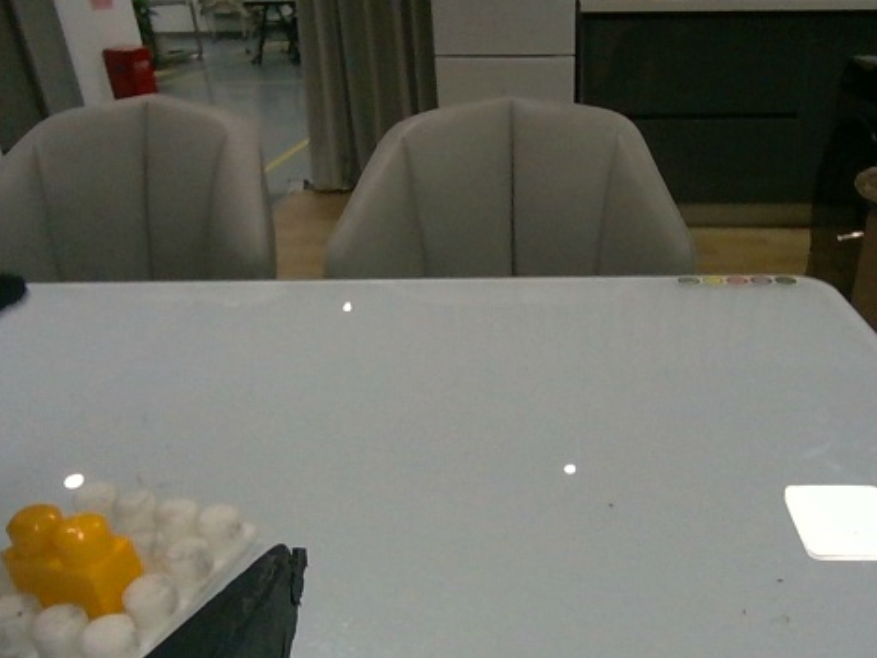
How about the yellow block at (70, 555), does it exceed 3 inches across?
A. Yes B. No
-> B.
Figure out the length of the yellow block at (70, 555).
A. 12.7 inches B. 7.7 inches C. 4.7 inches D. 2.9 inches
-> D.
